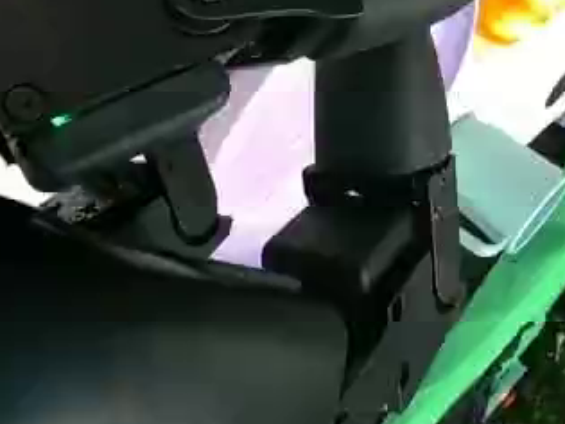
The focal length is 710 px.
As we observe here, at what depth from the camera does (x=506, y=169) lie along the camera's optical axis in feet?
1.749

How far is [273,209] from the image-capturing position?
0.386m

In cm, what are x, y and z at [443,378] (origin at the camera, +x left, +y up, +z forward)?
(-21.4, -21.9, 93.2)

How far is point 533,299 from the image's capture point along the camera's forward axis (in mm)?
1095

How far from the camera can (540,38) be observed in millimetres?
562

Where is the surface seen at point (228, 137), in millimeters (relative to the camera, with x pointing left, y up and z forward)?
(21, 30, 287)

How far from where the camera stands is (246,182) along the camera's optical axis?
353 millimetres

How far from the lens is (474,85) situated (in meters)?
0.519

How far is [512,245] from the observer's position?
54.1 centimetres

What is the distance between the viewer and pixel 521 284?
104.1 centimetres

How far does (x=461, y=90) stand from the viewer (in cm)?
50.5
